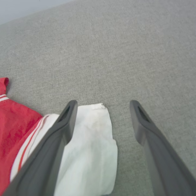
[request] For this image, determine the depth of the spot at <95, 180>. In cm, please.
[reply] About 12.8cm.
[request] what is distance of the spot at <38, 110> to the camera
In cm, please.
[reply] About 17.9cm.
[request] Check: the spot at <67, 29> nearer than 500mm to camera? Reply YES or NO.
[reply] YES.
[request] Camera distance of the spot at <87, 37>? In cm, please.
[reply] About 23.0cm.
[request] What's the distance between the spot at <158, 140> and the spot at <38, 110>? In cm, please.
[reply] About 15.5cm.
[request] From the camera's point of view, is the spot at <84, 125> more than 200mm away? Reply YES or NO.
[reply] NO.
